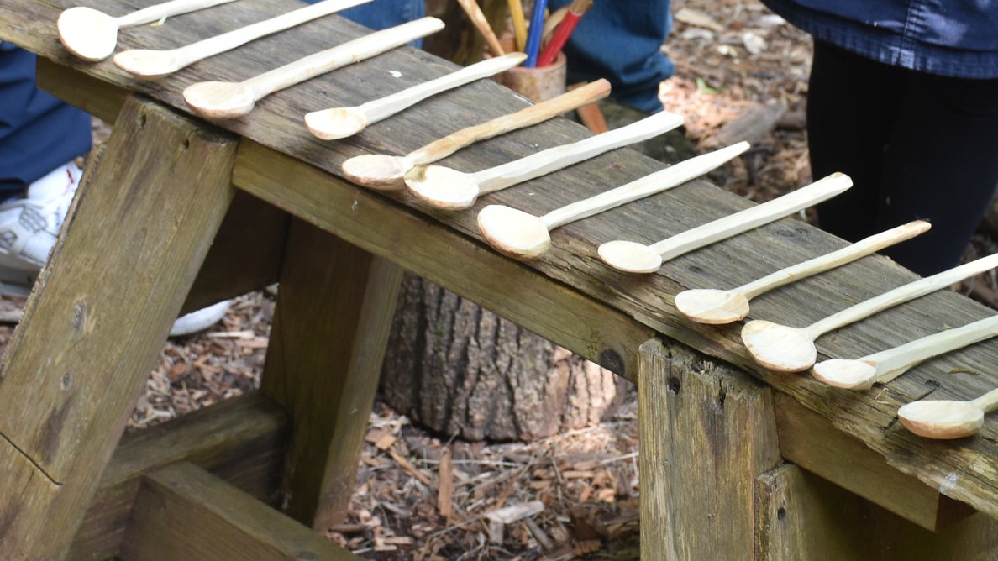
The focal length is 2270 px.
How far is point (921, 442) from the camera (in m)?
1.56
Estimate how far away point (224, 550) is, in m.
2.16
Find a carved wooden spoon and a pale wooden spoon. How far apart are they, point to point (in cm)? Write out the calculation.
Carved wooden spoon: pixel (542, 228), depth ≈ 170.5 cm
Pale wooden spoon: pixel (531, 165), depth ≈ 179.9 cm
Difference across the image ≈ 5.1 cm
Depth difference = 179.9 - 170.5 = 9.4 cm
Distance = sqrt(difference across the image^2 + depth difference^2) = sqrt(5.1^2 + 9.4^2) = 10.7 cm
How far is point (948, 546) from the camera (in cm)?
178.8
